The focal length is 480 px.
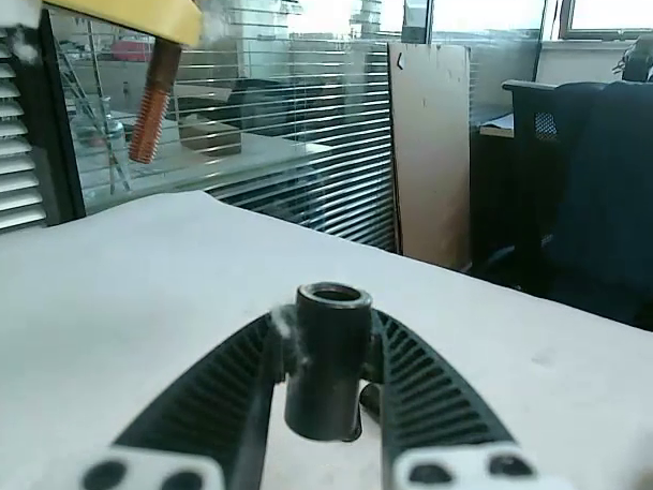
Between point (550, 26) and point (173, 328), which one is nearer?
point (173, 328)

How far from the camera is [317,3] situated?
1.07 m

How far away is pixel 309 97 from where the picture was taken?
1086 millimetres

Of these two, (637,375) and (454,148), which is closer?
(637,375)

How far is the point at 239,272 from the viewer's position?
1.699 feet

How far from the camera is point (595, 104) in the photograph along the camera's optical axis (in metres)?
0.45

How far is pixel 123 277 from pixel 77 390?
18.3 cm

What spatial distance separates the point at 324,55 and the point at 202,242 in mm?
675

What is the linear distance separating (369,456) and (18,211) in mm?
572

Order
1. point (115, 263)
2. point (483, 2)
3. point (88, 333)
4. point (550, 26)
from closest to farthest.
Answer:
point (88, 333) → point (115, 263) → point (483, 2) → point (550, 26)

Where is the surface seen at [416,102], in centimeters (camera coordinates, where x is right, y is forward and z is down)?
(22.6, 120.6, -35.8)

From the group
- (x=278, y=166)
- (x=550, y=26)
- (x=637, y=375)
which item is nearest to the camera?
(x=637, y=375)

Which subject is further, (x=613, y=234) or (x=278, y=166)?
(x=278, y=166)

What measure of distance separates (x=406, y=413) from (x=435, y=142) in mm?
1282

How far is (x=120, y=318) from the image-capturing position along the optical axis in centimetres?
43.7

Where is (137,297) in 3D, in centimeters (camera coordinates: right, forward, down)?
(-18.1, 47.2, 5.0)

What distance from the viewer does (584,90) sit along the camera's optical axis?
1.534 ft

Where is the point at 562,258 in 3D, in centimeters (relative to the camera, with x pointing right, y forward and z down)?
(23.7, 48.0, 1.4)

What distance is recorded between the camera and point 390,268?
51.9cm

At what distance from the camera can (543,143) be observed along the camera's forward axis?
54.5 cm

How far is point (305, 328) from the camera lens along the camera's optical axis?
0.399 feet

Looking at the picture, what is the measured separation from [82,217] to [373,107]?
796 mm

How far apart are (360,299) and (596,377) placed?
0.984 ft
